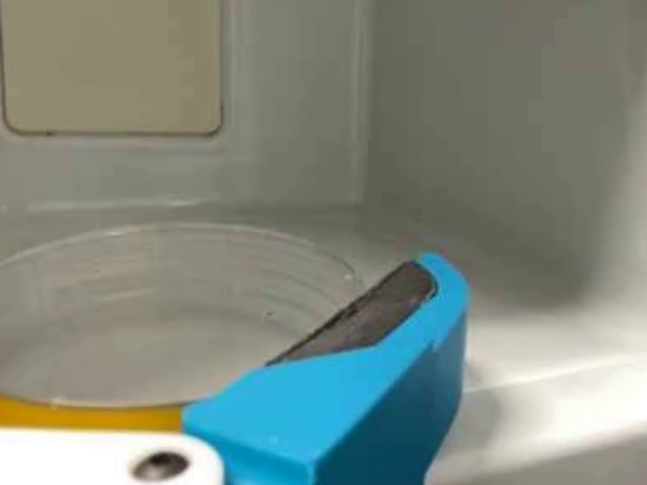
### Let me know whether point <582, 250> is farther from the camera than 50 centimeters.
nope

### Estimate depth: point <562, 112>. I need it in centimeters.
~24.1 centimeters

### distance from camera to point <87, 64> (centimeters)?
~31.5 centimeters

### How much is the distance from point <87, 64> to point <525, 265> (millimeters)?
~193 millimeters

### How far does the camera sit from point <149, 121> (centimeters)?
~32.9 centimeters

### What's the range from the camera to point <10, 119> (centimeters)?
~31.3 centimeters

